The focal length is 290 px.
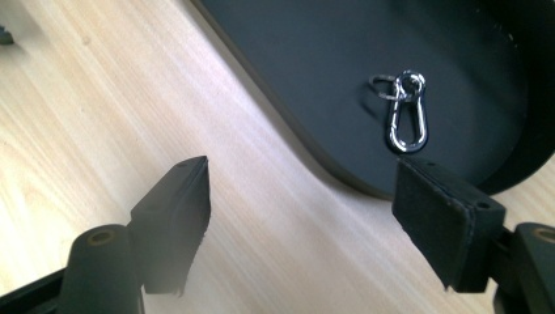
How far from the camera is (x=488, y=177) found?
0.166m

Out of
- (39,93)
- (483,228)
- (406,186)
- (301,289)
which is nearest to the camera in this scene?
(483,228)

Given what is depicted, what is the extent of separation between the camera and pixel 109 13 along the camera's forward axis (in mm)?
187

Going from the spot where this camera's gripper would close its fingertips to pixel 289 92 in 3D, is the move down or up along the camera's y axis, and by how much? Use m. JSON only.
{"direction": "up", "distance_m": 0.047}

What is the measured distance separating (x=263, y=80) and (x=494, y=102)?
142 mm

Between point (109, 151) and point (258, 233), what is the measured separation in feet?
0.337

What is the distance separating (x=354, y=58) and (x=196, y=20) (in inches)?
4.14

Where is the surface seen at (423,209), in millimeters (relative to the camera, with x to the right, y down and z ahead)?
(42, 15, 81)

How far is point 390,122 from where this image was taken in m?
0.171

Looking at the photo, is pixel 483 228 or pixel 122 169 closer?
pixel 483 228

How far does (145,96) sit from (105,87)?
27 millimetres

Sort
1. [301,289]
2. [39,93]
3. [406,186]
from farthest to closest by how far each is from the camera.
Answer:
[39,93]
[301,289]
[406,186]

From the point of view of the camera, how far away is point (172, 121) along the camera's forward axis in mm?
174

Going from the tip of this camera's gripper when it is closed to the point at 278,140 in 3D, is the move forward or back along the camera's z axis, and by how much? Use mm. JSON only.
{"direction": "forward", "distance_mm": 60}

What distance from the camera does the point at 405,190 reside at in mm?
91

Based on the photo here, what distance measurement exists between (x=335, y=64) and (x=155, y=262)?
0.507ft

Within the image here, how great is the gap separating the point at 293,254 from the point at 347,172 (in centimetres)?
5.7

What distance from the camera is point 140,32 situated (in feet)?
0.607

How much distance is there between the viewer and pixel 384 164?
0.553 ft

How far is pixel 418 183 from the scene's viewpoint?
83mm

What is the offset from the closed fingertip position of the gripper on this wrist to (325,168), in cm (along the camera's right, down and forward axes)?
(1.9, 0.0, 5.4)

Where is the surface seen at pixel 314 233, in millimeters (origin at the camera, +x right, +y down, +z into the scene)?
(22, 44, 162)

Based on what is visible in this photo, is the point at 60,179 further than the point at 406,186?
Yes

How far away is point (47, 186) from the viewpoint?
167mm

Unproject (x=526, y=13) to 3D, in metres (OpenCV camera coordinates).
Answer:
(0.151, -0.086, 0.171)

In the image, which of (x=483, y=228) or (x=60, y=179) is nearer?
(x=483, y=228)

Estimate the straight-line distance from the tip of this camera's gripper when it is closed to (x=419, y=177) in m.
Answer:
0.044
